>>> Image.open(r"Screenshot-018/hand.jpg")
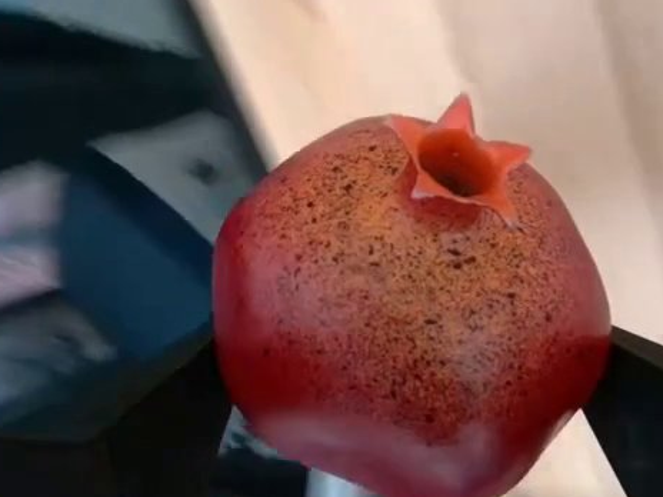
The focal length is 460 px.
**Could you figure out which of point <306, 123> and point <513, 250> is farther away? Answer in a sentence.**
Point <306, 123> is more distant.

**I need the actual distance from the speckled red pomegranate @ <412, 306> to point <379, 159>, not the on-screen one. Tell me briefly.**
roughly 2.4 centimeters

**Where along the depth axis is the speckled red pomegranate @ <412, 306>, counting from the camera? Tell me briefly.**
Depth: 6.8 centimeters.

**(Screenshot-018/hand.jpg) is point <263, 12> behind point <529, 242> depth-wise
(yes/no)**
Yes

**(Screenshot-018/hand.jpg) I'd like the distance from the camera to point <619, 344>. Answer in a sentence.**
It's about 8.3 centimeters away.

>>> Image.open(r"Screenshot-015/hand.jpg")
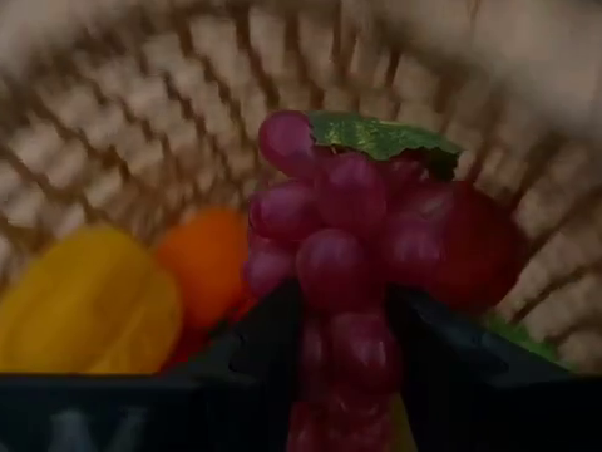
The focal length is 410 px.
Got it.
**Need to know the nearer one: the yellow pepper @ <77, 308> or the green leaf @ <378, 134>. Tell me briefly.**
Looks like the green leaf.

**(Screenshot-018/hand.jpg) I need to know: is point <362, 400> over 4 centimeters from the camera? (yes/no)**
Yes

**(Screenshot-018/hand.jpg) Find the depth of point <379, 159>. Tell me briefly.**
Maybe 7.4 centimeters.

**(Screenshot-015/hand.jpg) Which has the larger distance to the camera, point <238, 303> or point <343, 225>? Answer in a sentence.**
Point <238, 303> is farther.

